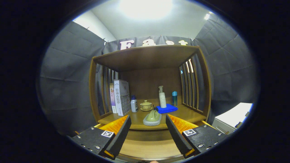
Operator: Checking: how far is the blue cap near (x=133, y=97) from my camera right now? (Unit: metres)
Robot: 0.472
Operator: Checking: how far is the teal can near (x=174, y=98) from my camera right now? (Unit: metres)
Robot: 0.480
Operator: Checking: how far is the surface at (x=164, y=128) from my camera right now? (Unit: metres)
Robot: 0.244
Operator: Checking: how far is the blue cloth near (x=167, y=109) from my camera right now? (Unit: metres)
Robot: 0.427
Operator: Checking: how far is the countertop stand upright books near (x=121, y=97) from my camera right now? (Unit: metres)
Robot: 0.410
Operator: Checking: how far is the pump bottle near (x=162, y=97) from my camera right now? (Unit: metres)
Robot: 0.500
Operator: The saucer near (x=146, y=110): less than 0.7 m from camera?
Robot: Yes.
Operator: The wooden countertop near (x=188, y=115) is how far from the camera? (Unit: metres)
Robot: 0.311
